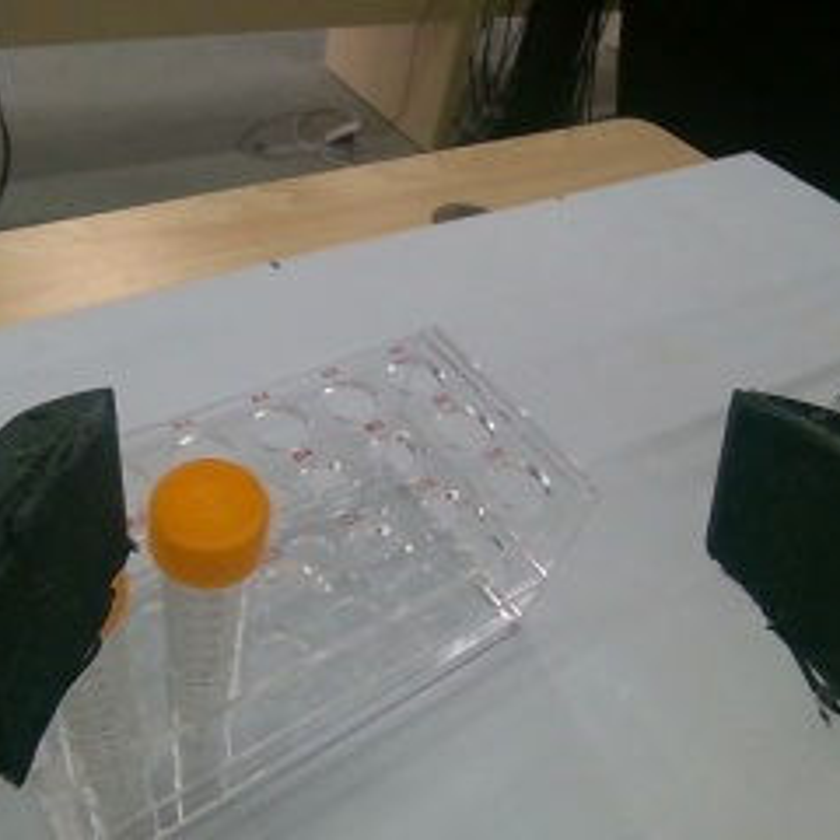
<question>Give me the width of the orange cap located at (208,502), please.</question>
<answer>0.8 in</answer>
